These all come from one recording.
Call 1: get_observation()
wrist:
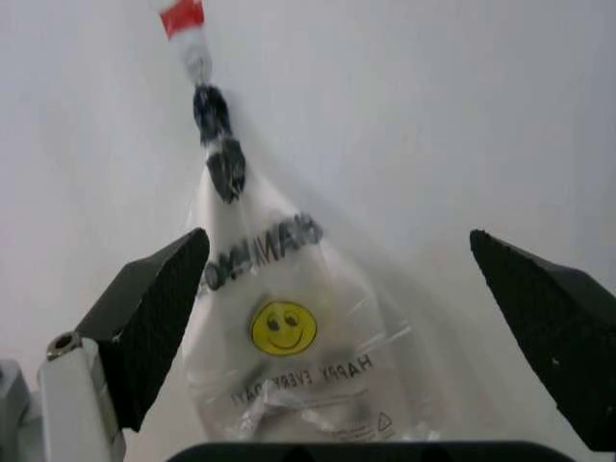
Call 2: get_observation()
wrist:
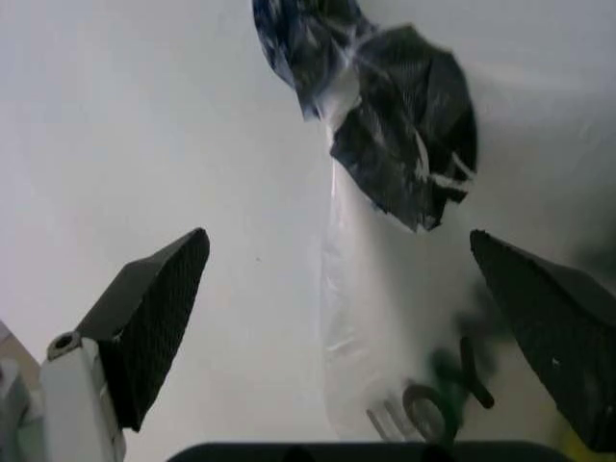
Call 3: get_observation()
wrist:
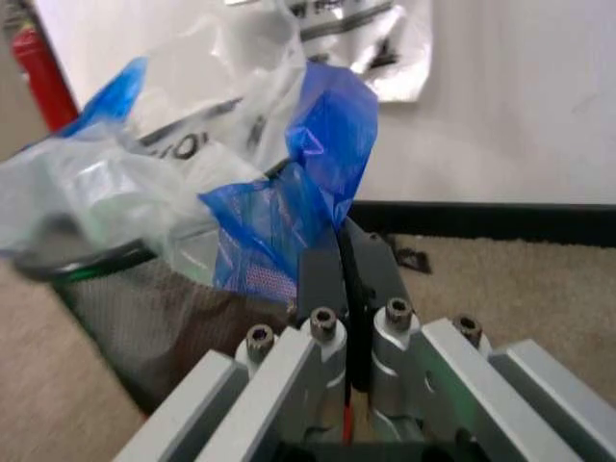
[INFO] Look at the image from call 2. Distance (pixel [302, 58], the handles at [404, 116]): 5.5 centimetres.
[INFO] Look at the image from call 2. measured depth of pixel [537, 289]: 8.7 centimetres.
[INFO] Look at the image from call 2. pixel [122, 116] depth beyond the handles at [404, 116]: 13.1 centimetres.
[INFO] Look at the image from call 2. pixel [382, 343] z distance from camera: 17.9 centimetres.
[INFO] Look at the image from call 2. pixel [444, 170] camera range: 11.5 centimetres.
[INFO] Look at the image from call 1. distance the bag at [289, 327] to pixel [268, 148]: 18.2 centimetres.
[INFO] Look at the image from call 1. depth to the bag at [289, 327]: 42.4 centimetres.
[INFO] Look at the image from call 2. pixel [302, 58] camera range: 14.6 centimetres.
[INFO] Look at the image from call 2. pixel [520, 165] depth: 12.3 centimetres.
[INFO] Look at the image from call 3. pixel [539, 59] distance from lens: 39.5 centimetres.
